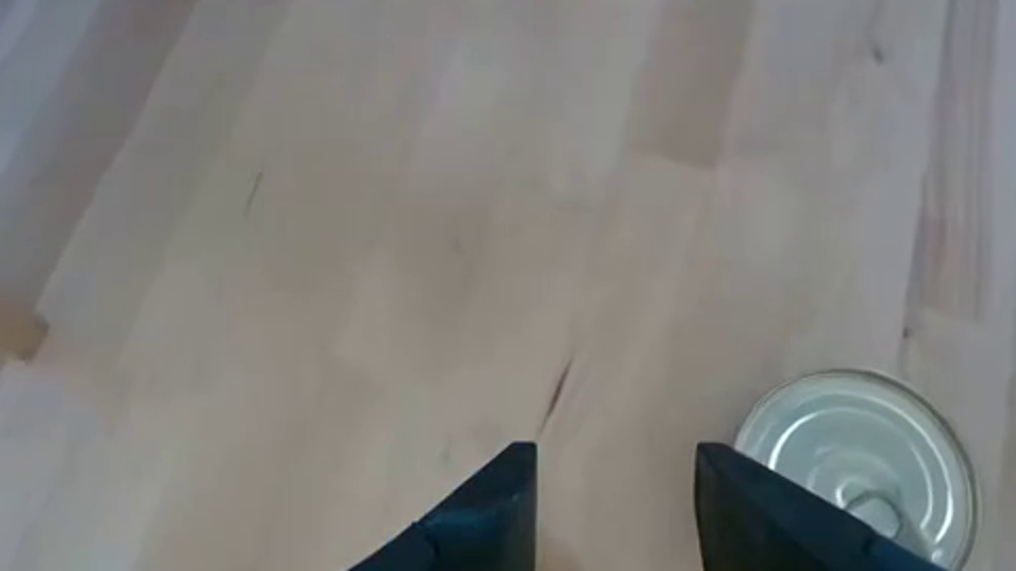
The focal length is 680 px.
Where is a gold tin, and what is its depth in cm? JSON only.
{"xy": [863, 464], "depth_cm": 23.5}
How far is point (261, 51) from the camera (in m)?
0.339
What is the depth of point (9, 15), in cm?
34.6
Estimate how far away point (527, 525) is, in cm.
8.8
